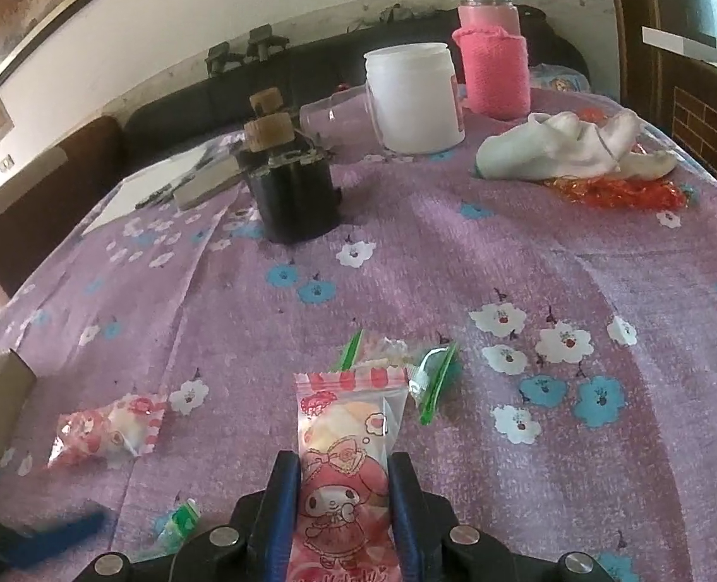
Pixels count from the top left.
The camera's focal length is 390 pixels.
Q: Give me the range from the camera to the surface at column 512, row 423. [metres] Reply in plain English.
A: Looking through the camera, the surface at column 512, row 423 is about 0.140 metres away.
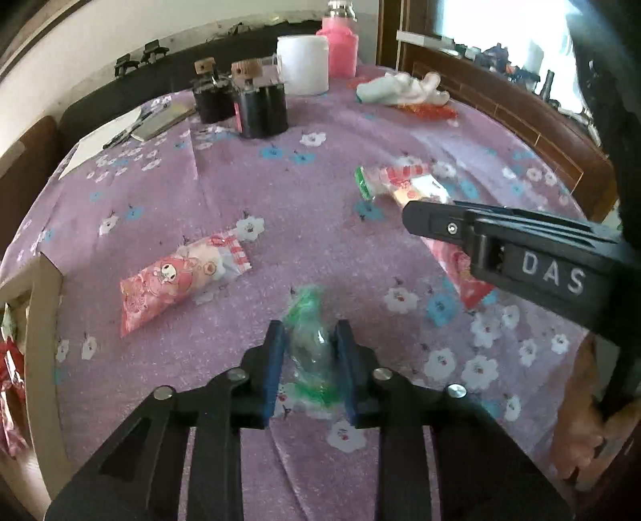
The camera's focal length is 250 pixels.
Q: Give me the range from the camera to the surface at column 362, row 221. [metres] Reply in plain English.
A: Looking through the camera, the surface at column 362, row 221 is about 0.172 metres away.
